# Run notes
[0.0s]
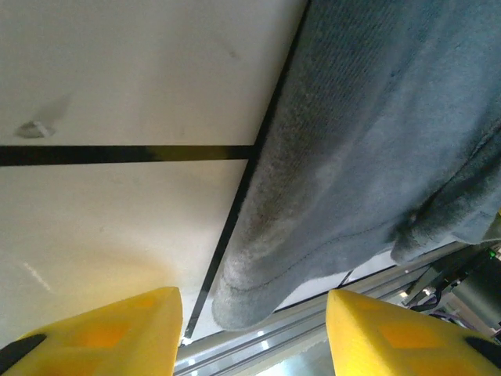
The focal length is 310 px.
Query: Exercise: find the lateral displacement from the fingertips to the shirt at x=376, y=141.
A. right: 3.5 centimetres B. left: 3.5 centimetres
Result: A
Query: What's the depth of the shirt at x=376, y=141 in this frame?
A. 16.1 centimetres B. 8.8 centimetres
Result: B
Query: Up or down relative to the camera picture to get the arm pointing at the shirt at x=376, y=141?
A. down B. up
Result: B
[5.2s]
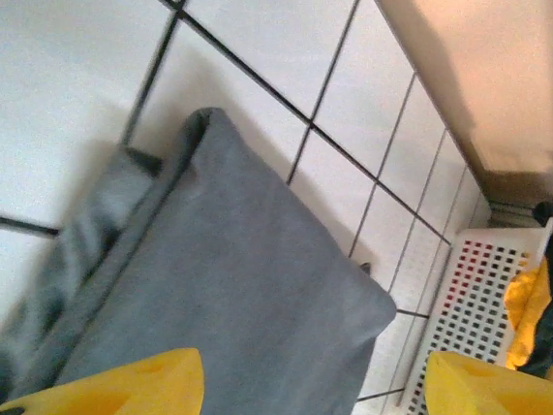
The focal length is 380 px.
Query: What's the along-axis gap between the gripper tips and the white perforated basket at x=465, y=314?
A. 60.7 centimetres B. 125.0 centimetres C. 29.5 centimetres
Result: C
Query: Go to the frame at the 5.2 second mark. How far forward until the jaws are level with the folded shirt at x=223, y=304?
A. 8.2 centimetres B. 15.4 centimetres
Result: A
